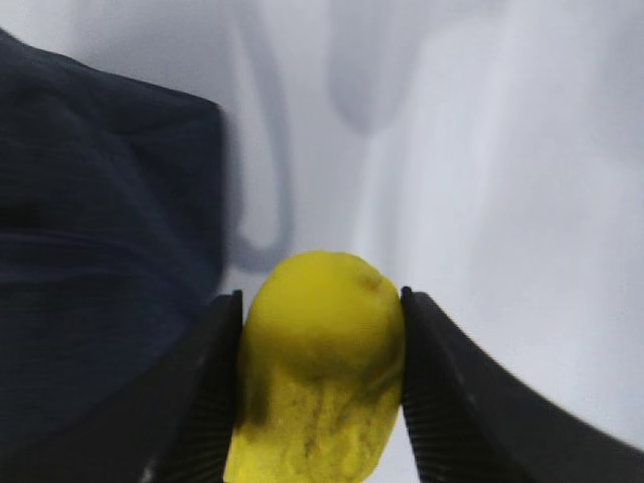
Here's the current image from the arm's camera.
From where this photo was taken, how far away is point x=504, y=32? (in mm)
The depth is 242 mm.
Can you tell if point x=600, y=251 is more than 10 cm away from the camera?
yes
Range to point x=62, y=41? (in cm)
Depth: 31.8 cm.
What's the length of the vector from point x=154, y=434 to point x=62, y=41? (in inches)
~12.8 in
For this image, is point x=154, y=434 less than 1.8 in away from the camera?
no
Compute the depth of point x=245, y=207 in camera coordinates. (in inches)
Close to 11.3 in.
